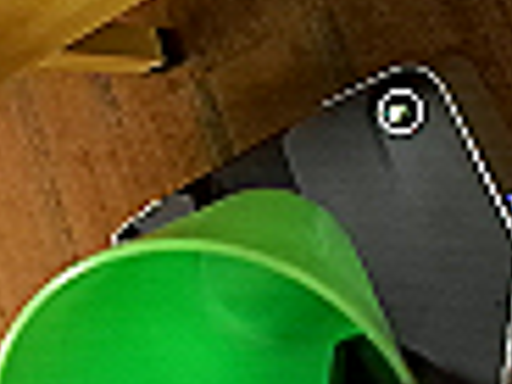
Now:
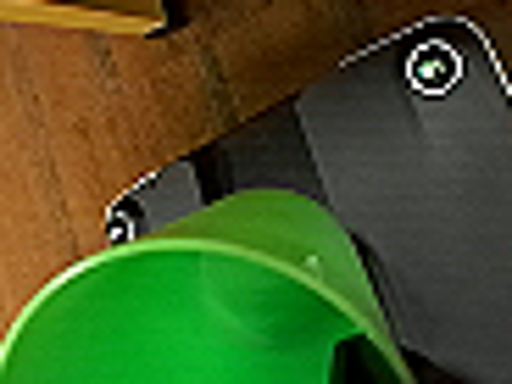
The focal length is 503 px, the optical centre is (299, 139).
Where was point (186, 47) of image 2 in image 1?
[182, 81]
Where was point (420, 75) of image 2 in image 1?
[389, 118]
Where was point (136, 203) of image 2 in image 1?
[139, 231]
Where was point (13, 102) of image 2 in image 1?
[18, 134]
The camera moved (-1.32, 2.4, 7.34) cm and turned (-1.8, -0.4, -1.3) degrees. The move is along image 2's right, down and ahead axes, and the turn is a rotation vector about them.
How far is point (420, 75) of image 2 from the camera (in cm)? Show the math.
Same point in image 1: (389, 118)
Lens distortion: small
Corrected for the turn = (389, 118) rotated by (1.8, 0.4, 1.3) degrees = (393, 104)
Disparity in y = 104 - 75 = 29 px
Pixels from centre = 104 - 139 = -35 px
Depth = (focal length × move down - pixels from centre × move ahead) / disparity = (503 × 2.4 - (-35) × 7.34) / 29 = (1207.2 - (-256.9)) / 29 = 1464.1 / 29 = 50.5 cm
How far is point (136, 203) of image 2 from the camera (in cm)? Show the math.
Same point in image 1: (139, 231)
Lens distortion: small
Corrected for the turn = (139, 231) rotated by (1.8, 0.4, 1.3) degrees = (142, 211)
Disparity in y = 211 - 203 = 8 px, too small to triangulate
Depth by eye ≈ 77.1 cm
